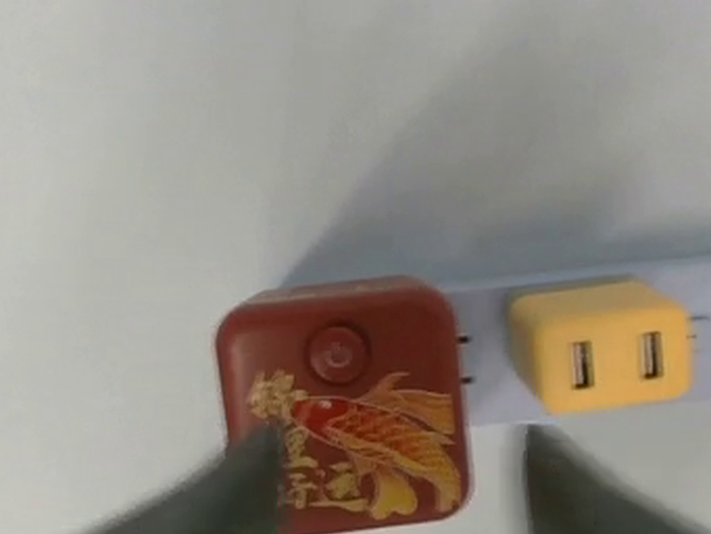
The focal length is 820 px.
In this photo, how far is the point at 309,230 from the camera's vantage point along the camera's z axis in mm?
265

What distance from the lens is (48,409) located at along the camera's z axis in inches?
10.85

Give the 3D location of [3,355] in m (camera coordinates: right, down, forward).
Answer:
(-0.116, 0.030, 0.273)

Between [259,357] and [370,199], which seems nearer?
[259,357]

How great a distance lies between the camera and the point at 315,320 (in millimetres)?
186

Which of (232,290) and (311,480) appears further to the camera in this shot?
(232,290)

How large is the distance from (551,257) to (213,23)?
0.128 metres

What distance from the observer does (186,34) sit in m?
0.259

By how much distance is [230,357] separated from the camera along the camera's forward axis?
18.8 centimetres

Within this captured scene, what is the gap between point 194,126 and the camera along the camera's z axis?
26.2 cm

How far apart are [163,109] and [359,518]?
14.4 cm

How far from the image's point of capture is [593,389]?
0.199m

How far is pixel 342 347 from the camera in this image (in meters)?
0.185

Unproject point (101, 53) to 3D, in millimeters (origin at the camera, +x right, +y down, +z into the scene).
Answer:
(-78, -65, 260)

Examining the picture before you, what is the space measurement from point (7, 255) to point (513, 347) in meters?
0.164

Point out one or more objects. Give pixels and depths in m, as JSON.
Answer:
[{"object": "yellow adapter", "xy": [597, 345], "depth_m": 0.198}, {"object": "red plug cube", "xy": [342, 403], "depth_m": 0.186}]

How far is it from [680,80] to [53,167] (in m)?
0.200

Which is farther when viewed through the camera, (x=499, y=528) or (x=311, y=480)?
(x=499, y=528)
